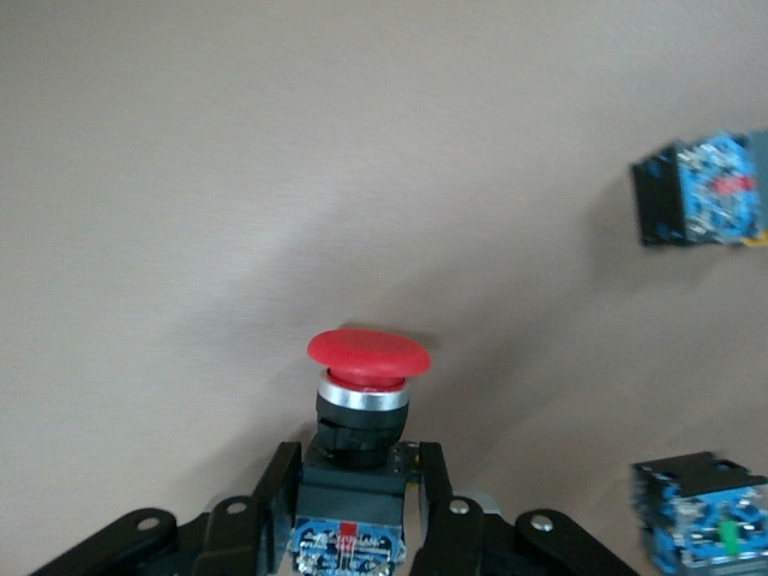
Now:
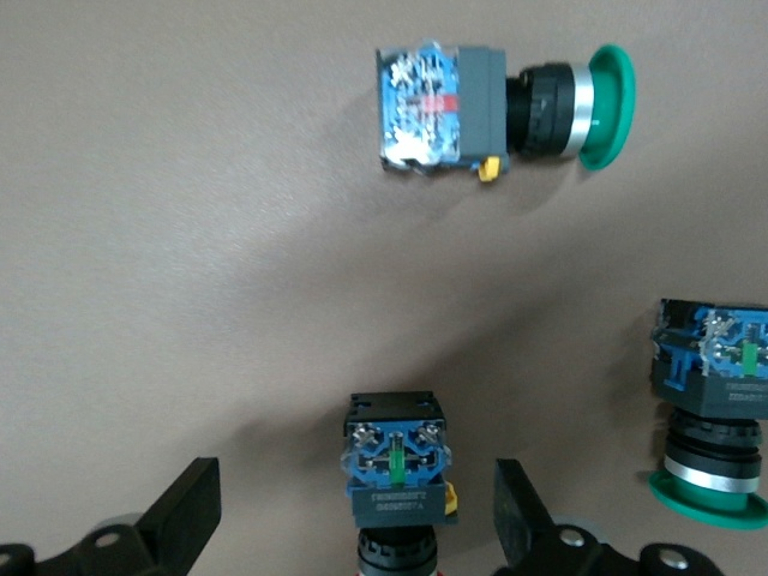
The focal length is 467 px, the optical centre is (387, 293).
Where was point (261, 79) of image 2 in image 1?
[523, 177]
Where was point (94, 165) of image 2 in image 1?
[375, 275]
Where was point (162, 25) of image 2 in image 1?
[430, 139]
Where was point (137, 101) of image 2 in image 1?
[411, 211]
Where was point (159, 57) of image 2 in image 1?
[428, 168]
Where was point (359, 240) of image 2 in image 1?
[626, 314]
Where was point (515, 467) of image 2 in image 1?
on the gripper
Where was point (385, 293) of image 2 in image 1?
[655, 361]
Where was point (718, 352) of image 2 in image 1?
out of view
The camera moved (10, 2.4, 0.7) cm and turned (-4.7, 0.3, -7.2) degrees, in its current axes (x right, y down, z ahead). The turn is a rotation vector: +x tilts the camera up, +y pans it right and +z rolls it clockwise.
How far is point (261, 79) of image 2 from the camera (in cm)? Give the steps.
In image 1: (523, 177)
Lens distortion: small
With the camera's turn undone = (523, 177) rotated by (4.7, -0.3, 7.2) degrees = (540, 154)
Disparity in x = 540 - 261 = 279 px
Pixels from centre = 540 - 387 = 153 px
Depth = (focal length * move right - pixels from centre * move ahead) / disparity = (467 * 10 - 153 * 0.7) / 279 = (4670 - 107.1) / 279 = 4562.9 / 279 = 16.4 cm
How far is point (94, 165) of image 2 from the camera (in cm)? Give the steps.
In image 1: (375, 275)
Lens distortion: small
With the camera's turn undone = (375, 275) rotated by (4.7, -0.3, 7.2) degrees = (377, 235)
Disparity in x = 377 - 94 = 283 px
Pixels from centre = 377 - 387 = -10 px
Depth = (focal length * move right - pixels from centre * move ahead) / disparity = (467 * 10 - (-10) * 0.7) / 283 = (4670 - (-7)) / 283 = 4677 / 283 = 16.5 cm
